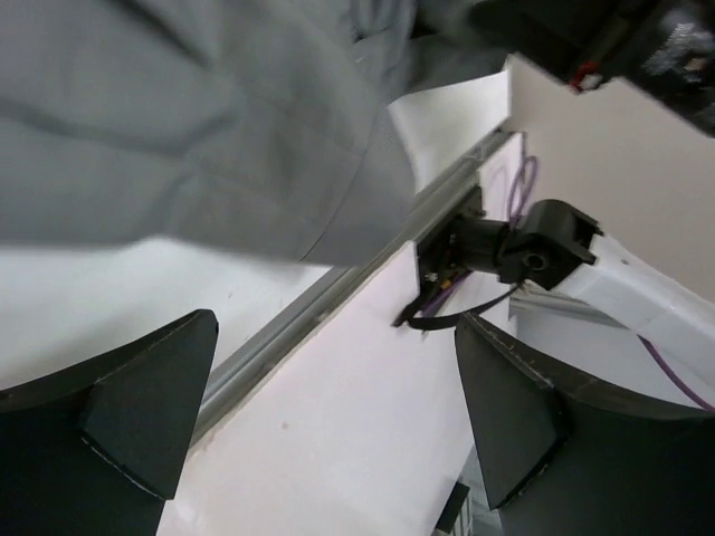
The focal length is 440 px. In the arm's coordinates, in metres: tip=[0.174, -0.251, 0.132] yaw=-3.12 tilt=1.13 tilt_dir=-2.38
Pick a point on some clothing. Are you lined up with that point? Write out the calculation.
Clothing: pixel (201, 123)
Where the gripper would land if it went straight down: (135, 276)
Offset right in the picture ≈ 0.025 m
Offset up in the picture ≈ 0.071 m
Picture right, in the arm's axes = (cos(yaw), sin(yaw)) = (cos(-3.12), sin(-3.12)) = (-1.000, -0.022)
Picture up, in the arm's axes = (-sin(yaw), cos(yaw)) = (0.022, -1.000)
Move = offset right · picture right + offset up · picture up = 0.025 · (-1.000, -0.022) + 0.071 · (0.022, -1.000) = (-0.023, -0.072) m
Target = tip + move = (0.174, -0.251) + (-0.023, -0.072) = (0.151, -0.323) m
Length of the move = √((-0.023)² + (-0.072)²) = 0.076 m
Lined up (within 0.02 m)? 0.076 ≥ 0.02, so no
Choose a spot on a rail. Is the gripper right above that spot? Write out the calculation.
Rail: pixel (324, 302)
Where the gripper would land if it went straight down: (135, 276)
Offset right in the picture ≈ 0.153 m
Offset up in the picture ≈ -0.052 m
Picture right, in the arm's axes = (cos(yaw), sin(yaw)) = (cos(-3.12), sin(-3.12)) = (-1.000, -0.022)
Picture up, in the arm's axes = (-sin(yaw), cos(yaw)) = (0.022, -1.000)
Move = offset right · picture right + offset up · picture up = 0.153 · (-1.000, -0.022) + (-0.052) · (0.022, -1.000) = (-0.154, 0.049) m
Target = tip + move = (0.174, -0.251) + (-0.154, 0.049) = (0.020, -0.202) m
Length of the move = √((-0.154)² + 0.049²) = 0.162 m
Lined up (within 0.02 m)? 0.162 ≥ 0.02, so no
